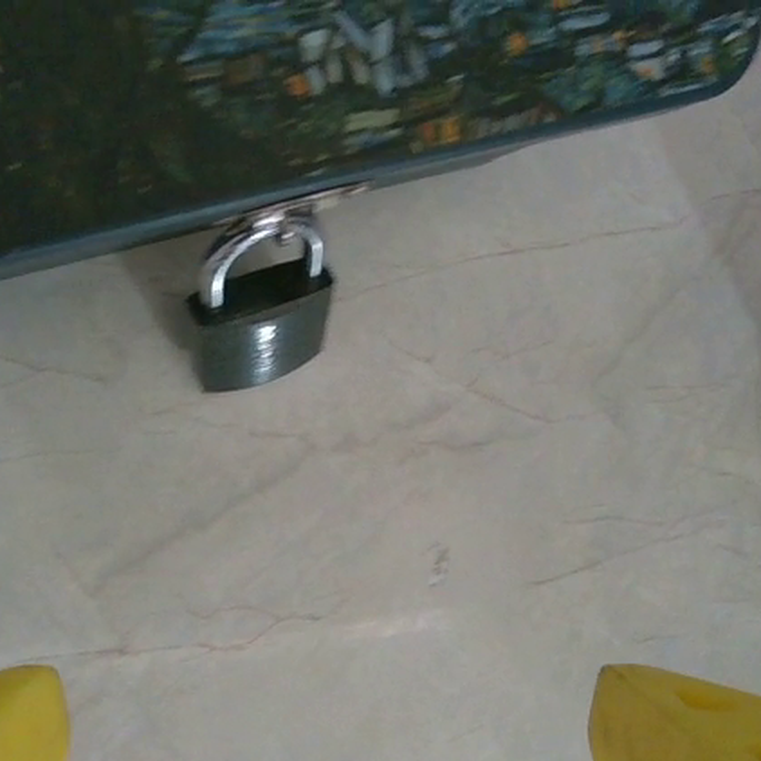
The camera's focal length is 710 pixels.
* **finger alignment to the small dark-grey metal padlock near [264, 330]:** 0.01 meters left, 0.03 meters up
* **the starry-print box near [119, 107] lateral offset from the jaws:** 0.03 meters left
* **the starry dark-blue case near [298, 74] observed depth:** 0.10 meters
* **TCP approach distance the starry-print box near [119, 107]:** 0.03 meters
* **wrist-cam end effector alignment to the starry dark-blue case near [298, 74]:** 0.00 meters left, 0.07 meters up
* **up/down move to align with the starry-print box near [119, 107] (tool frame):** 0.07 meters up
